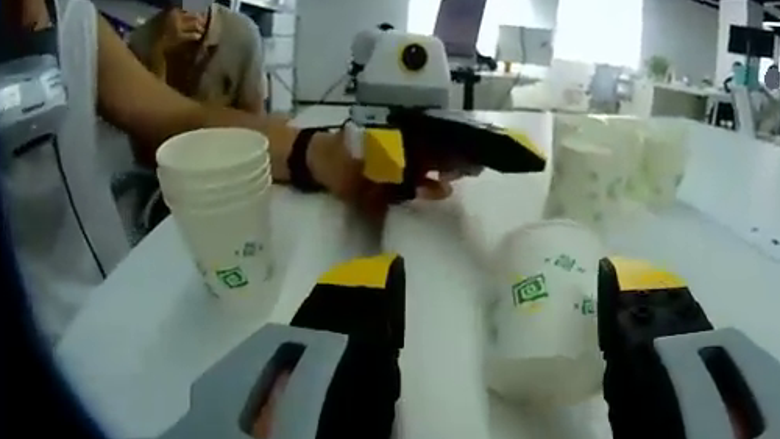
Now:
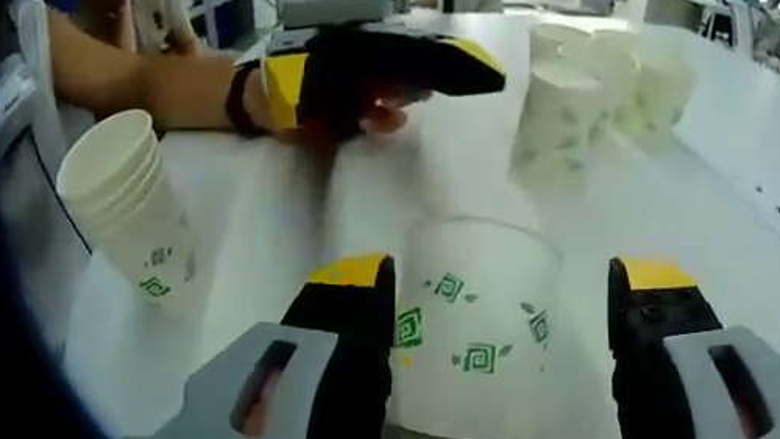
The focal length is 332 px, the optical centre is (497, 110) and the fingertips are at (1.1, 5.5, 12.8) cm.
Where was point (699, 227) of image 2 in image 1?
[702, 259]
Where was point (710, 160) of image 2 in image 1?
[710, 213]
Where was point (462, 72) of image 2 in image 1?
[510, 155]
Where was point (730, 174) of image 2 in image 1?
[728, 221]
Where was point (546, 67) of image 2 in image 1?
[571, 140]
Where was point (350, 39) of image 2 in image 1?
[419, 121]
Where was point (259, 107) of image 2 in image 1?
[327, 166]
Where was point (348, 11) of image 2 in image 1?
[416, 98]
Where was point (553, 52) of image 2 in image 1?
[574, 132]
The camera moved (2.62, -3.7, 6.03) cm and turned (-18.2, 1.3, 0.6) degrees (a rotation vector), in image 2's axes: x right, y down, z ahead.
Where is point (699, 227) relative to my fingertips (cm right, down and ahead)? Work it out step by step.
In image 1: (702, 259)
Lens distortion: too large to triangulate
Depth by eye ≈ 20.8 cm
Right of the camera ≈ 15.5 cm
Down from the camera ≈ 9.0 cm
Offset = (right, down, depth) - fingertips = (15.5, 9.0, 20.8) - (1.1, 5.5, 12.8) = (14.4, 3.5, 8.0) cm
Is that point where the fingertips would close? no
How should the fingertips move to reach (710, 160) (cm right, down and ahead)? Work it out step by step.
In image 1: (710, 213)
Lens distortion: too large to triangulate
Depth by eye ≈ 28.8 cm
Right of the camera ≈ 21.9 cm
Down from the camera ≈ 5.2 cm
Offset = (right, down, depth) - fingertips = (21.9, 5.2, 28.8) - (1.1, 5.5, 12.8) = (20.8, -0.3, 16.0) cm
Is that point where the fingertips would close? no
